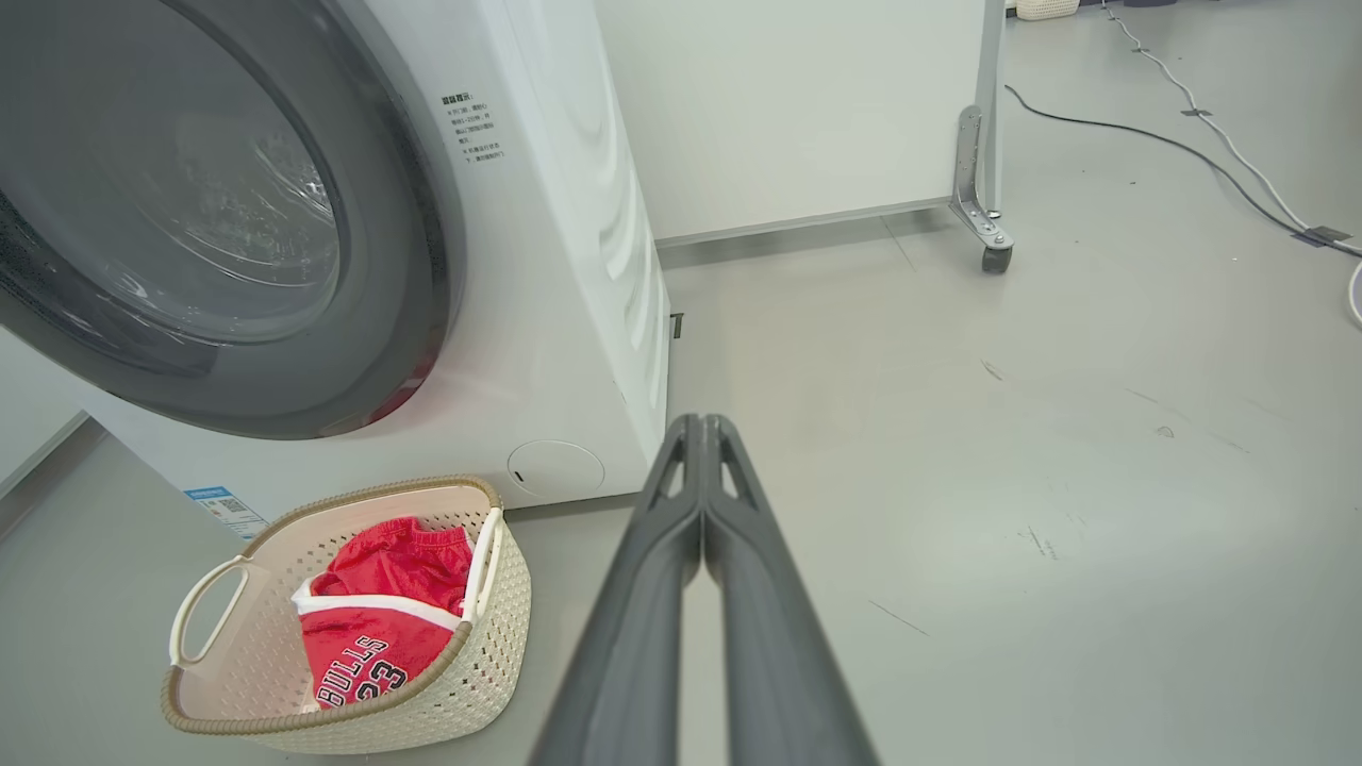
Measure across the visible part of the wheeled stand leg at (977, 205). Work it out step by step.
Actual span ≈ 25.2 cm
Opposite edges: (958, 128), (994, 273)
Apparent span = √((994 - 958)² + (273 - 128)²) = 149 px
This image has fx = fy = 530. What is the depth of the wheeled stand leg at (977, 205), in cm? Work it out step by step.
Distance = focal length × actual span / apparent span = 530 × 25.2 / 149 = 89.6 cm
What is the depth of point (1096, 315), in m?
0.735
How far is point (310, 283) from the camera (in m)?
0.456
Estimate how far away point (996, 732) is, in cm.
39.2
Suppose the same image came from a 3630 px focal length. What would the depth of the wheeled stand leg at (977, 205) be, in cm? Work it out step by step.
Distance = focal length × actual span / apparent span = 3630 × 25.2 / 149 = 613.9 cm
